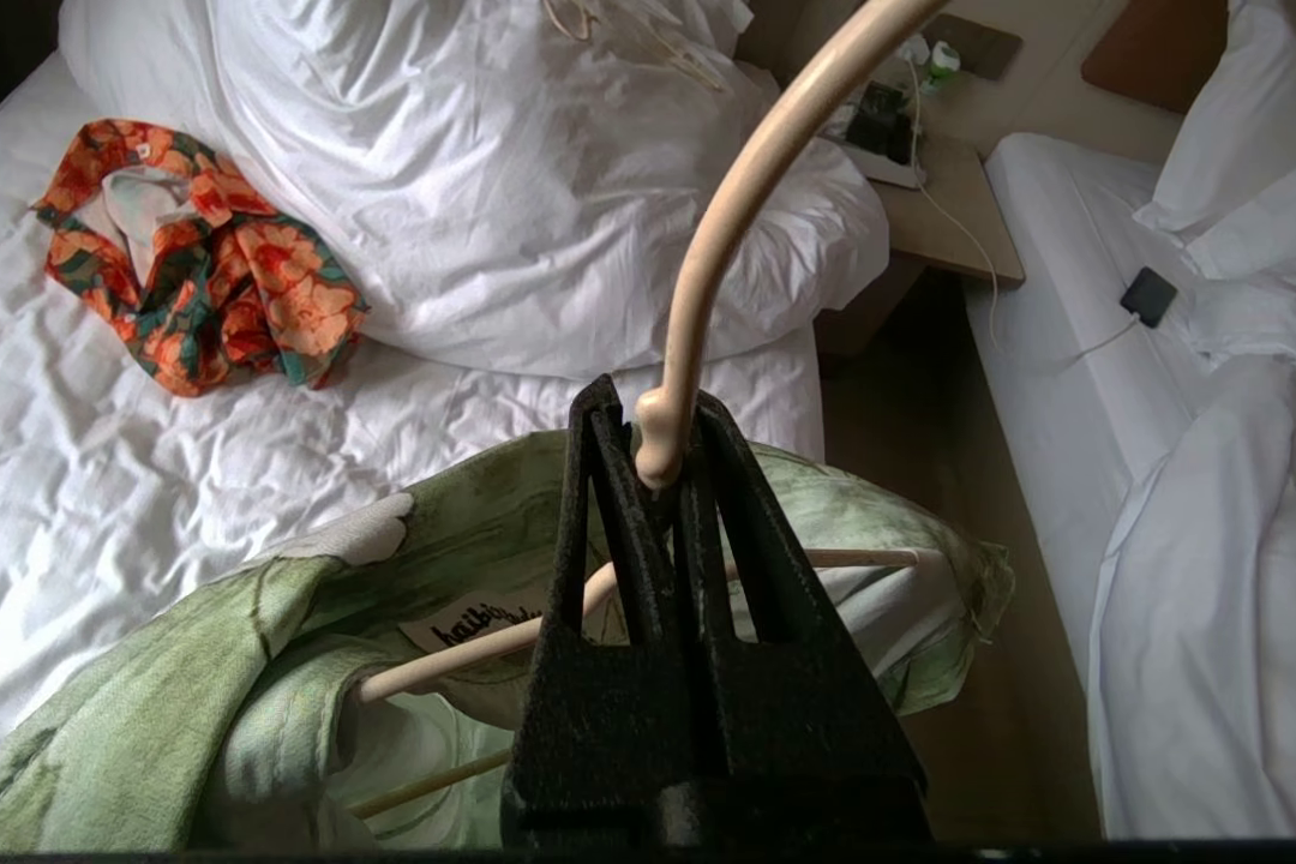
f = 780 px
How wide is the orange patterned garment, so I know how far to open the claw? In feet, please.
Around 0.7 ft.
